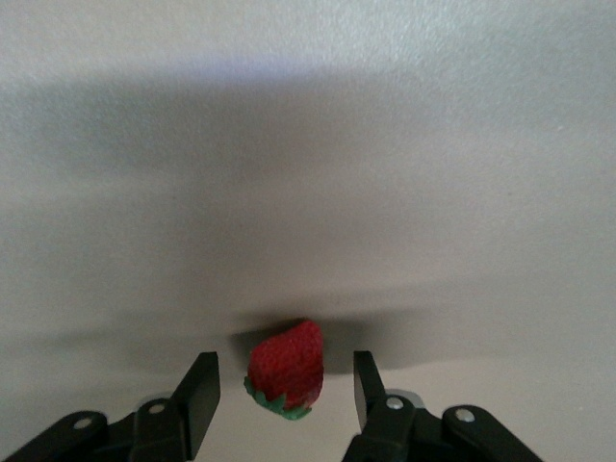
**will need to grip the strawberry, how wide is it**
3.1 centimetres

